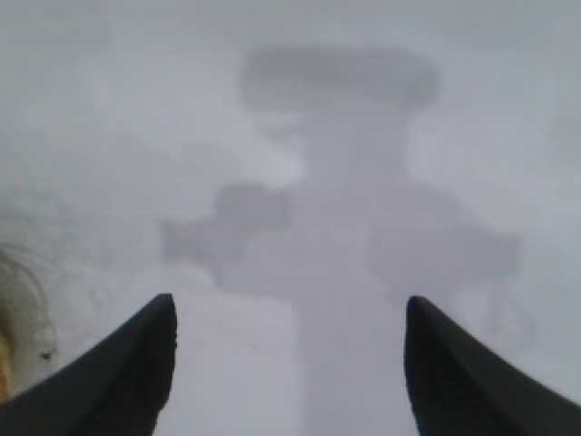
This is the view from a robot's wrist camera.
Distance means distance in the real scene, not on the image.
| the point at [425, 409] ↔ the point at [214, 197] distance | 14.8 cm |
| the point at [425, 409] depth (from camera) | 10.6 cm |
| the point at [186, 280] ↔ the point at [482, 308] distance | 14.4 cm |
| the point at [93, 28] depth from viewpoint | 22.2 cm |
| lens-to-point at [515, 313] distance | 22.0 cm |
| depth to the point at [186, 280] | 23.4 cm |
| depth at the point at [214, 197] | 22.7 cm |
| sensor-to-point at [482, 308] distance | 22.1 cm |
